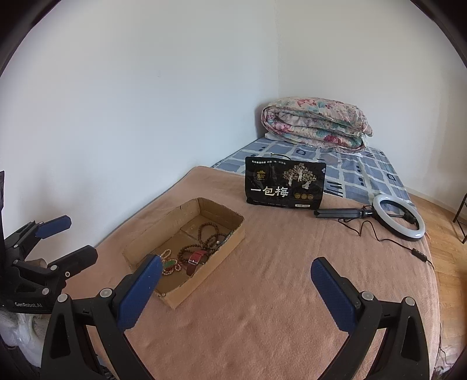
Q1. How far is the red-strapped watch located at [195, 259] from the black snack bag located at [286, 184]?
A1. Around 330 millimetres.

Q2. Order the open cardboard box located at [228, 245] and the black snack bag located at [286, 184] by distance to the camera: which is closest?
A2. The open cardboard box.

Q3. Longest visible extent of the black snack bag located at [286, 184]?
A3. Around 236 millimetres.

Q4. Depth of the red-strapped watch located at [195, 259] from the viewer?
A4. Around 325 millimetres.

